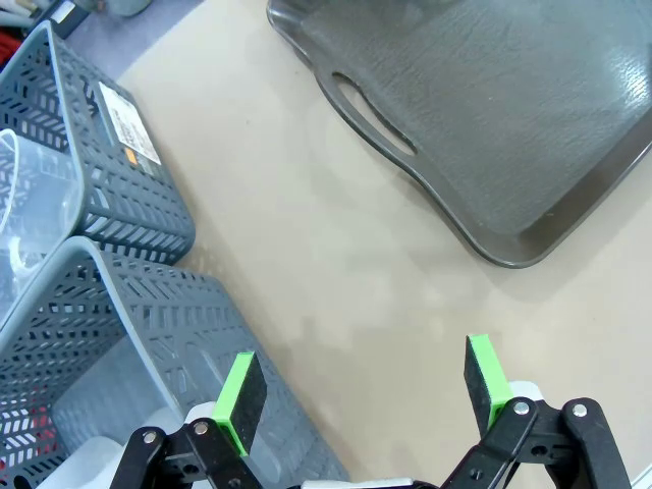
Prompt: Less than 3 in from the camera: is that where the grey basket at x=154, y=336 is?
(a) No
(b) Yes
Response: a

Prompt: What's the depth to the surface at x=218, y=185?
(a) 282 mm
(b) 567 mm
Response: a

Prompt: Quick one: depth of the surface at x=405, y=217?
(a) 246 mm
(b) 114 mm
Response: a

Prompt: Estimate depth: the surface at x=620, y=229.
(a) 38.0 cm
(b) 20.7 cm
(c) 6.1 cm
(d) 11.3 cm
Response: b

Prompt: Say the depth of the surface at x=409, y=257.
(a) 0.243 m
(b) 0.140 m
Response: a

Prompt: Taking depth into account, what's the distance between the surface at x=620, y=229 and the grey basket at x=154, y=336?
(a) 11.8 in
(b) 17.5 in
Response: a

